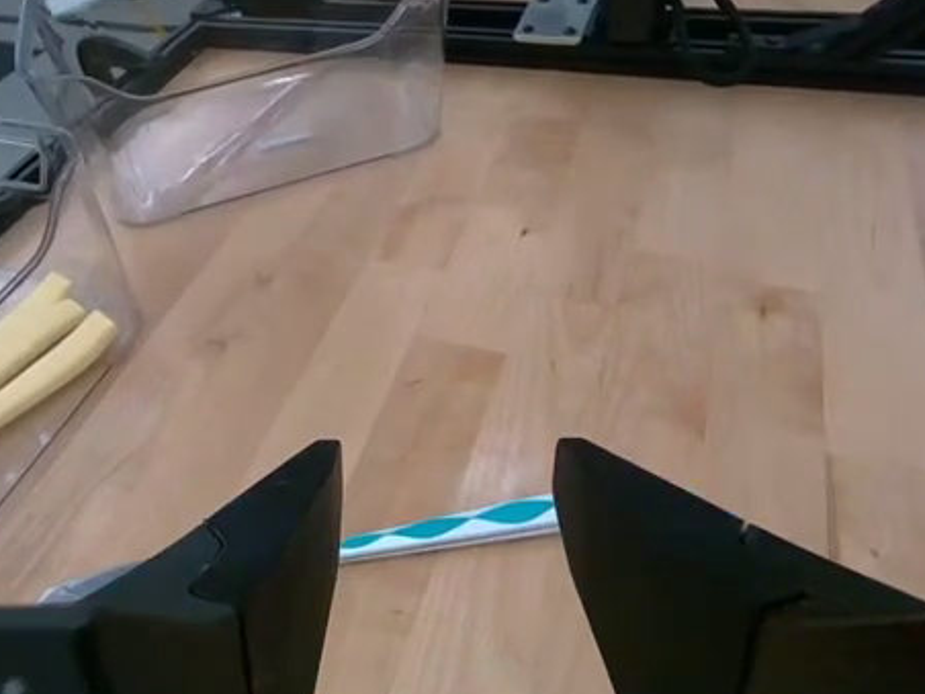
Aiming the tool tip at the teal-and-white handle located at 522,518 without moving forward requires 1.7 inches right and 3.5 inches down.
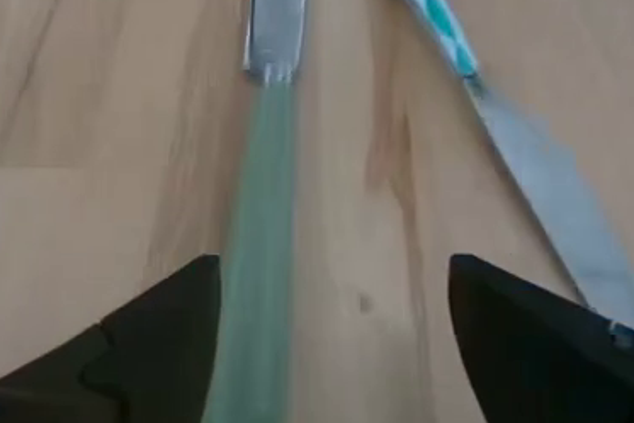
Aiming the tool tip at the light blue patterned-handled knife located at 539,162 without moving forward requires 2.5 inches right and 0.3 inches up.
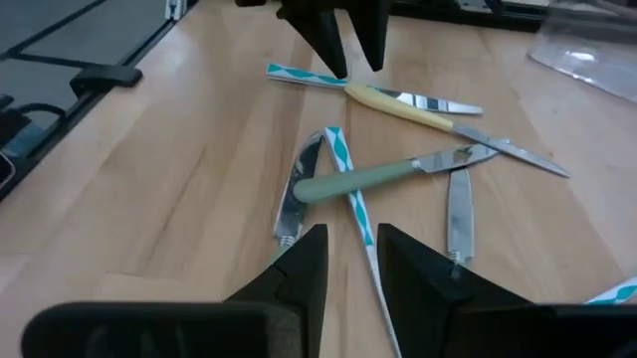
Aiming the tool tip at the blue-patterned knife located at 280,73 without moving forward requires 2.1 inches left and 1.7 inches up.
